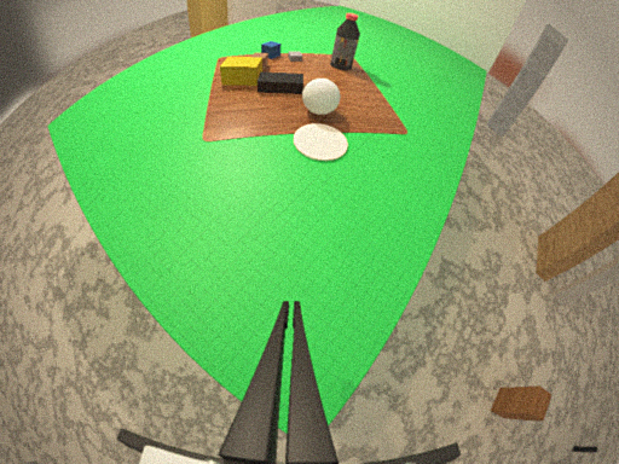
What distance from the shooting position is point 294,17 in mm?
848

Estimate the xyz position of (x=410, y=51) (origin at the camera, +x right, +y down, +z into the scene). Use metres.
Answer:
(0.418, -0.749, 0.787)

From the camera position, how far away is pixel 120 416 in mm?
574

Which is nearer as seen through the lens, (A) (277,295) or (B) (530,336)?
(A) (277,295)

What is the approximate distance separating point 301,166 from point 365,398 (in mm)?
826

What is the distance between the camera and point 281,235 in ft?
1.076

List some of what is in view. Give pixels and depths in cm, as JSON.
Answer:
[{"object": "cube", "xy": [271, 48], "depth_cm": 54.5}, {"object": "coaster", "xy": [319, 141], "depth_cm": 41.4}, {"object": "block", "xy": [281, 82], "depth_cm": 46.2}, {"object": "ball", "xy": [320, 96], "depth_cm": 40.2}, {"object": "bottle", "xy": [346, 44], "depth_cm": 50.7}]

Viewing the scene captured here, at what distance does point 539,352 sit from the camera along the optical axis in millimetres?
857

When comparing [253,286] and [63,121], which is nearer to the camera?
[253,286]

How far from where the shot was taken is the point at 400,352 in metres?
0.846

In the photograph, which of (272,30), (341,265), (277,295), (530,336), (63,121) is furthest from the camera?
(530,336)

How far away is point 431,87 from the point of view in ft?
2.040

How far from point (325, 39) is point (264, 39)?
0.221m

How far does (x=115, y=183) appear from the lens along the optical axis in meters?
0.336

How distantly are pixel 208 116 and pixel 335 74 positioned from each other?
35.1 cm

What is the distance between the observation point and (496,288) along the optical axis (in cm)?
101.8

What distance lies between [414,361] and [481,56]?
1.577 meters

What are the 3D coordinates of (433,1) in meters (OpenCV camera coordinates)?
(0.676, -1.257, 0.825)
